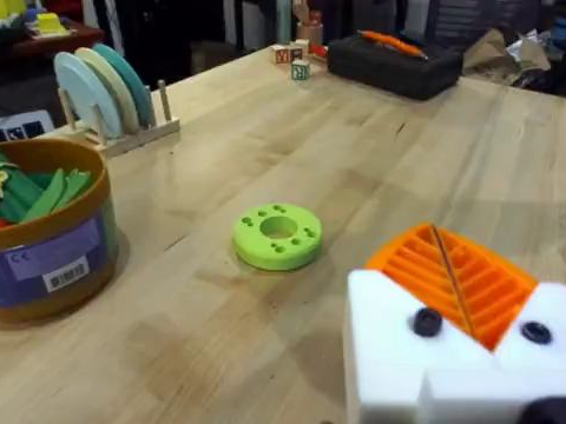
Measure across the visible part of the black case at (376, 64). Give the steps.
True span ≈ 26.7 cm
Edges: (327, 57), (459, 78)
Apparent span = √((459 - 327)² + (78 - 57)²) = 134 px
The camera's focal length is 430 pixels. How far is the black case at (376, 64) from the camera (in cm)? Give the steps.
Distance from the camera = focal length × true span / apparent span = 430 × 26.7 / 134 = 85.7 cm
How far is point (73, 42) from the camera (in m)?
1.387
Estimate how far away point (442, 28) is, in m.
1.697
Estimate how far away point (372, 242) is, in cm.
44.9
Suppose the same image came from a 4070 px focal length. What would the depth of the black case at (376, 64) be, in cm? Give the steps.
Distance from the camera = focal length × true span / apparent span = 4070 × 26.7 / 134 = 811.0 cm
